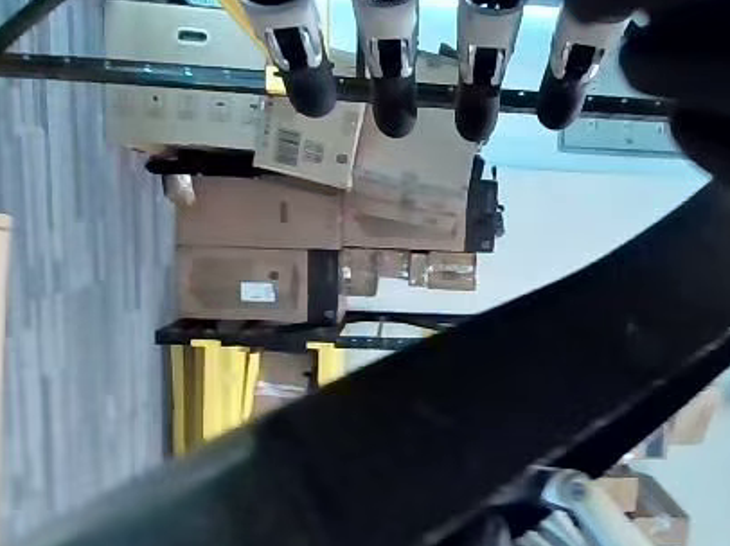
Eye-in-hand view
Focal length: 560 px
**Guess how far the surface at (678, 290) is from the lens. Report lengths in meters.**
0.147 meters

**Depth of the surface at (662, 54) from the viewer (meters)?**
0.059 meters

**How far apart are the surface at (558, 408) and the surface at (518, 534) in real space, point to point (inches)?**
2.7 inches

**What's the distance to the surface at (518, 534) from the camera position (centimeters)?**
17.5 centimeters

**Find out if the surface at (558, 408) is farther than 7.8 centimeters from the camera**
yes

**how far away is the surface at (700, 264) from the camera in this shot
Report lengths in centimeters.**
14.9 centimeters

